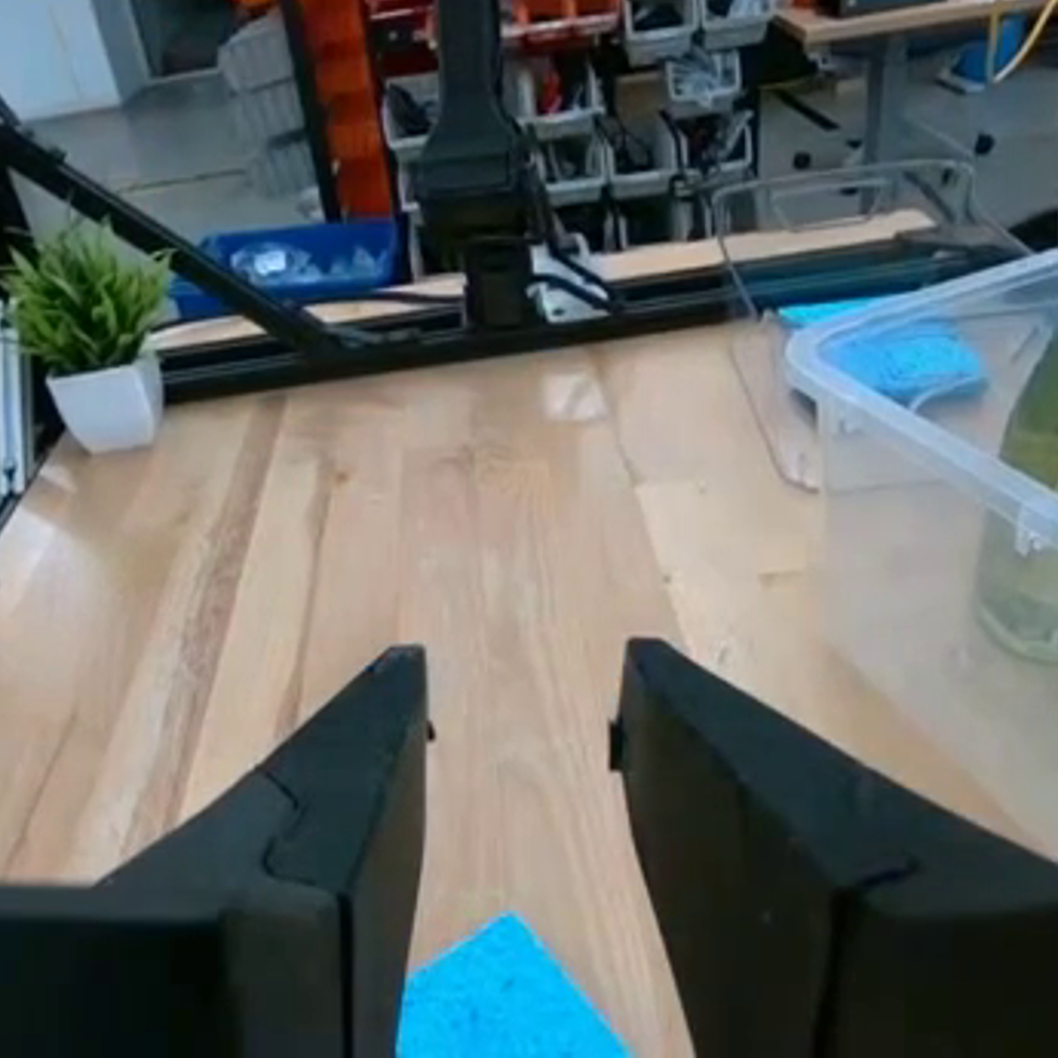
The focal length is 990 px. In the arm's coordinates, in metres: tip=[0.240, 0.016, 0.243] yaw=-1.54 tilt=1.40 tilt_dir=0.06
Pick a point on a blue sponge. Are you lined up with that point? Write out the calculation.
Blue sponge: pixel (492, 1007)
Where the gripper would land, going straight down: below the picture
Offset right in the picture ≈ -0.029 m
Offset up in the picture ≈ 0.111 m
Picture right, in the arm's axes = (cos(yaw), sin(yaw)) = (cos(-1.54), sin(-1.54)) = (0.031, -1.000)
Picture up, in the arm's axes = (-sin(yaw), cos(yaw)) = (1.000, 0.031)
Move = offset right × picture right + offset up × picture up = -0.029 × (0.031, -1.000) + 0.111 × (1.000, 0.031) = (0.110, 0.032) m
New position = tip + move = (0.240, 0.016) + (0.110, 0.032) = (0.350, 0.048) m
Length of the move = √(0.110² + 0.032²) = 0.115 m
Lined up (within 0.02 m)? 0.115 ≥ 0.02, so no
